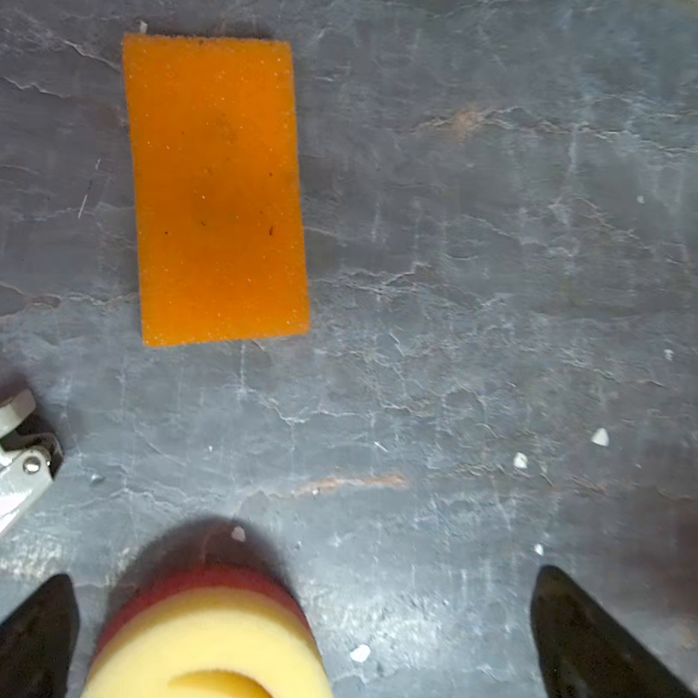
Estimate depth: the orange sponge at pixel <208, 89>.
20.4 cm
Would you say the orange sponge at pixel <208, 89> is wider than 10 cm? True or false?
false
